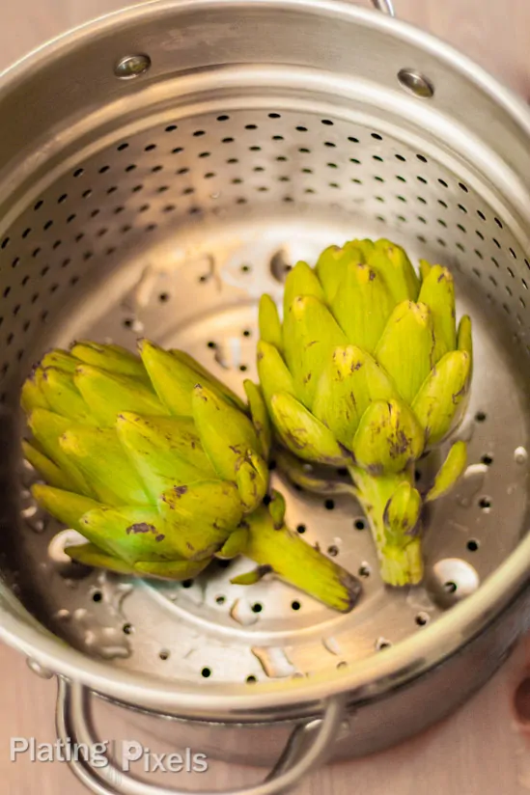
How far apart, point to point, are the artichoke stem located at (401, 544) and the artichoke located at (368, 384), in centimeters?
Answer: Approximately 6.7 centimeters.
Check whether the width of the artichoke located at (368, 384) is under 3 centimeters. (Y/N)
Answer: N
Can u tell how long the artichoke stem located at (401, 544) is
[centimeters]
Answer: It comes to about 4.7 centimeters.
How wide is the artichoke stem located at (401, 544), for grasping purposes, in centimeters?
Answer: The artichoke stem located at (401, 544): about 1.8 centimeters.
Estimate the distance from the camera to the artichoke stem located at (401, 544). [centimeters]
Answer: Roughly 46.1 centimeters from the viewpoint.
